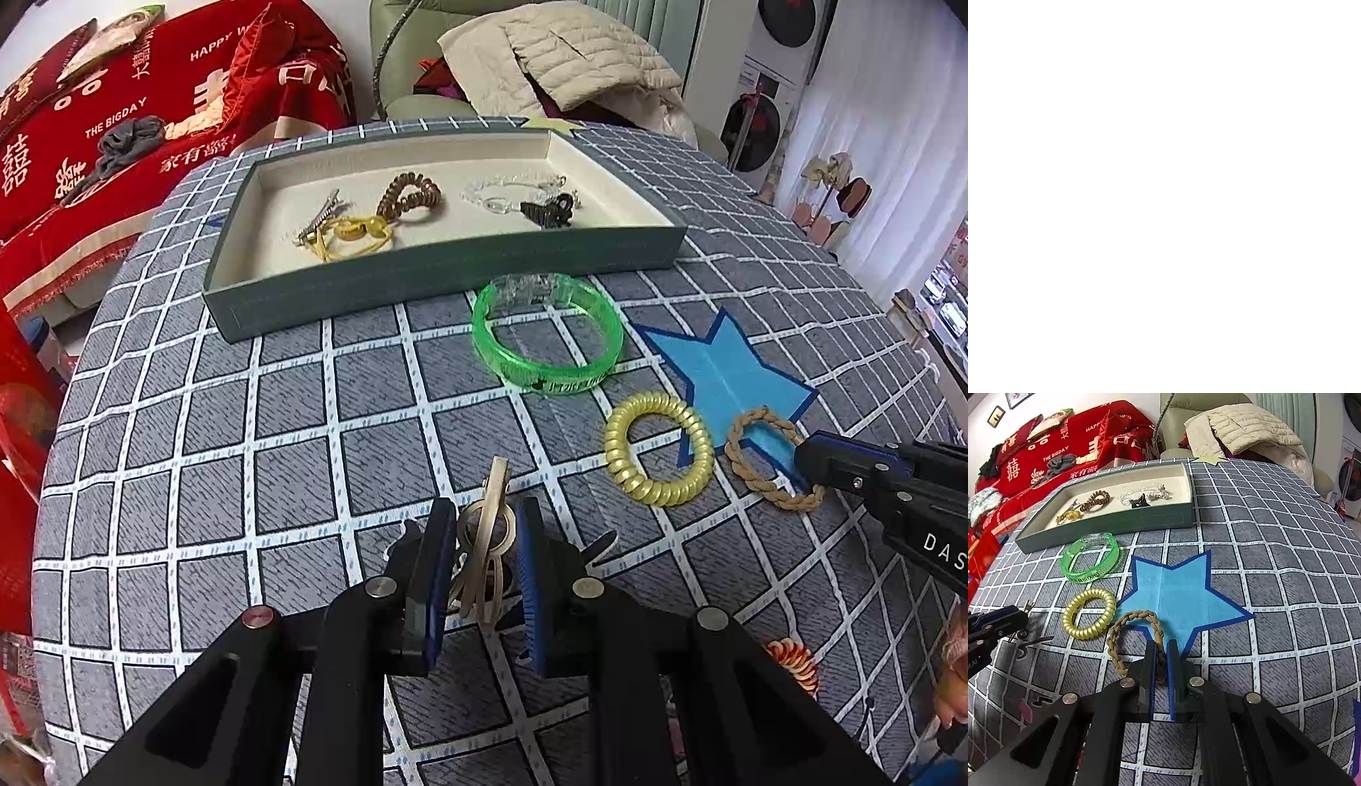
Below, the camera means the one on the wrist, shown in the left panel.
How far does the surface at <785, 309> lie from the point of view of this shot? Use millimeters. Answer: About 247 mm
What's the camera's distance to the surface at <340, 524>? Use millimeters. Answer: About 136 mm
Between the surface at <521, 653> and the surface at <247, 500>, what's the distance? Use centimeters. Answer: About 11.7 cm
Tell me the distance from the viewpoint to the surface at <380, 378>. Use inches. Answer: About 7.0 in
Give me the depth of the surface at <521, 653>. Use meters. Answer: About 0.112 m
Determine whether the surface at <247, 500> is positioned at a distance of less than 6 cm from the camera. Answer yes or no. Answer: No
